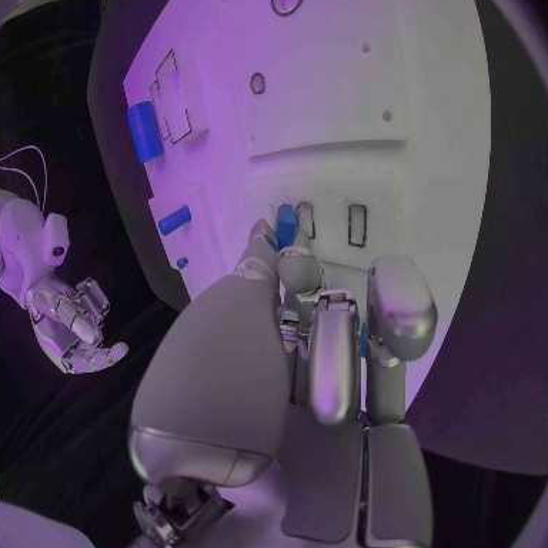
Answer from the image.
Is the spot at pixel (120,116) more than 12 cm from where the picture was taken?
yes
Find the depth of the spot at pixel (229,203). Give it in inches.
7.1 in
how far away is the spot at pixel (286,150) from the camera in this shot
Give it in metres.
0.129 m
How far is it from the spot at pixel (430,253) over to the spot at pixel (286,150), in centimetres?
11.1 cm
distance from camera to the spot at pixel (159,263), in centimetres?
35.9 cm
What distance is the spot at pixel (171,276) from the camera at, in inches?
13.6 in
